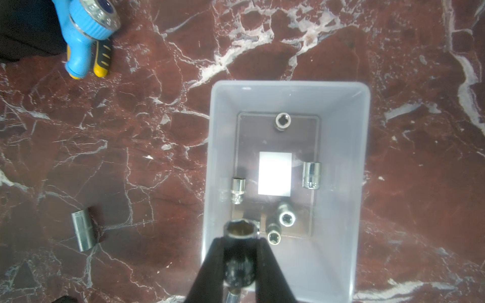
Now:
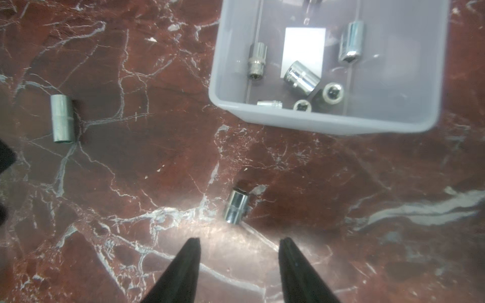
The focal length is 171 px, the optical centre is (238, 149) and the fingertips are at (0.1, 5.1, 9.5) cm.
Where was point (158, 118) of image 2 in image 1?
[162, 224]
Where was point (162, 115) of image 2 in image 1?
[165, 222]
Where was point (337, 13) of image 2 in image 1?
[300, 138]
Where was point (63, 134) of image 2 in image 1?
[86, 245]
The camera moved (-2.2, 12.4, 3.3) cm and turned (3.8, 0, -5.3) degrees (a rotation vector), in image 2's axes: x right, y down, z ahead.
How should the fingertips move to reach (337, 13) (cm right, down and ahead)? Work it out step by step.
Match in image 1: (300, 138)
Lens distortion: small
Corrected for the turn = (300, 138) rotated by (-3.8, 0, 5.3) degrees = (300, 155)
Disparity in y = 155 - 13 = 142 px
Pixels from centre = 155 - 149 = 6 px
Depth = (focal length × move down - pixels from centre × move ahead) / disparity = (171 × 12.4 - 6 × 3.3) / 142 = (2120.4 - 19.8) / 142 = 2100.6 / 142 = 14.8 cm
Right of the camera ≈ 8.7 cm
Down from the camera ≈ -11.1 cm
Offset = (right, down, depth) - fingertips = (8.7, -11.1, 14.8) - (0.1, 5.1, 9.5) = (8.6, -16.2, 5.3) cm
Would closing now pinch that exact spot? no
